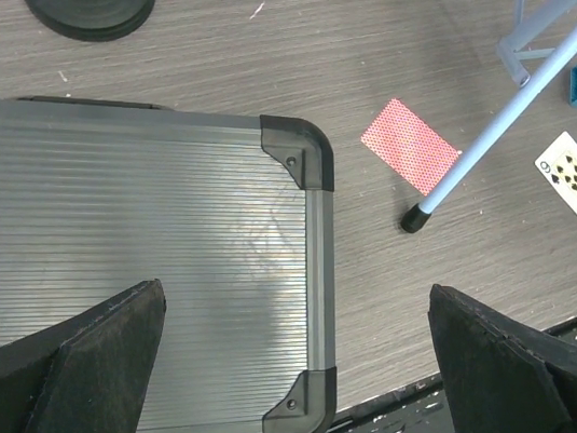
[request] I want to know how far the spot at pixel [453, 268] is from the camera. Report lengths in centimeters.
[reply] 43.8 centimeters from the camera.
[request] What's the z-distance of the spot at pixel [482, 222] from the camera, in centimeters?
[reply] Around 45.6 centimeters.
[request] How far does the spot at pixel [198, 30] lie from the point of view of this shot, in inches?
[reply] The camera is 17.2 inches from the spot at pixel [198, 30].
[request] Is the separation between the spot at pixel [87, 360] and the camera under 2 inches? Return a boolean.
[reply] False
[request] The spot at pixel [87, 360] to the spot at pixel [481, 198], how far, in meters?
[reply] It's about 0.438 meters.
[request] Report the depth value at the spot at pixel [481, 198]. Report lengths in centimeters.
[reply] Approximately 46.2 centimeters.
